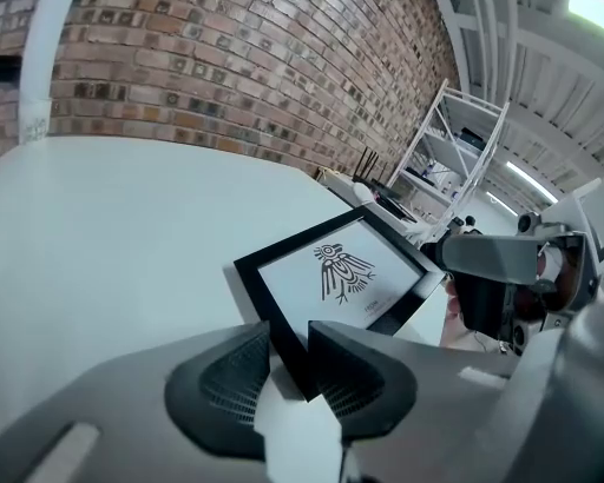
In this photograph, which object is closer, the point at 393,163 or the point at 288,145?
the point at 288,145

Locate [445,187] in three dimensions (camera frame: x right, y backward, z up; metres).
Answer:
(1.752, -1.823, 0.639)

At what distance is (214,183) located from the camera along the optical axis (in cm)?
26.5

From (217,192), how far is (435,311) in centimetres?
39.1

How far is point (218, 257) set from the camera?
156mm

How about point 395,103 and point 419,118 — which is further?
point 419,118

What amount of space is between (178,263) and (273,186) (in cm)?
27.6

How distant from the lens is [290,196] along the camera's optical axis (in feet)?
1.199

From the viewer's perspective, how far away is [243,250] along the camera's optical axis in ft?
0.584

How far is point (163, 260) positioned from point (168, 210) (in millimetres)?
75

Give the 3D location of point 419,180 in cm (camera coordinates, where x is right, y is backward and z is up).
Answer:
(105.1, -140.2, 53.3)

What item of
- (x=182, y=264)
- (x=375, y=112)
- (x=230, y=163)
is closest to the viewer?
(x=182, y=264)

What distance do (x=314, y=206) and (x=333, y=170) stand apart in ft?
2.742

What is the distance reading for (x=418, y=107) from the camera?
1.158 metres

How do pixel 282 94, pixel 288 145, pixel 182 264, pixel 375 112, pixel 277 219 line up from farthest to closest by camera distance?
pixel 375 112, pixel 288 145, pixel 282 94, pixel 277 219, pixel 182 264

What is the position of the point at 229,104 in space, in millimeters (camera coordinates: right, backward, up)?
(-263, -532, 515)

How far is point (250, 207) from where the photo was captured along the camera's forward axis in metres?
0.253

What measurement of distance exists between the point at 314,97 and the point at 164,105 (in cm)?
63.2

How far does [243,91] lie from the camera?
526mm

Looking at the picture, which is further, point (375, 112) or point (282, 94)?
point (375, 112)

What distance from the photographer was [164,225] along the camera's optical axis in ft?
0.488

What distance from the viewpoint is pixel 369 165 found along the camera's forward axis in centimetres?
123.9

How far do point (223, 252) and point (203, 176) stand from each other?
18.8cm
